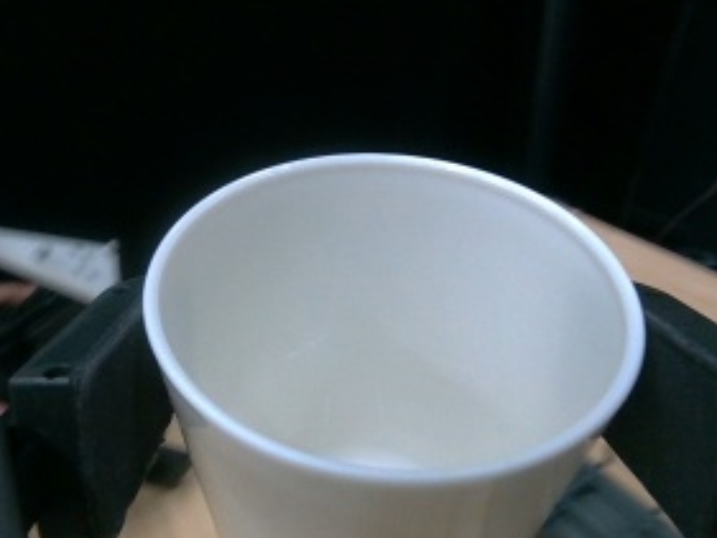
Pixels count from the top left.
Question: Any cup in view?
Answer: yep

Question: How far off is point (682, 383) from point (381, 304) in mm? Roughly is fine.
Answer: 56

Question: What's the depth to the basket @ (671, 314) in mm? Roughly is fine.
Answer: no basket in view

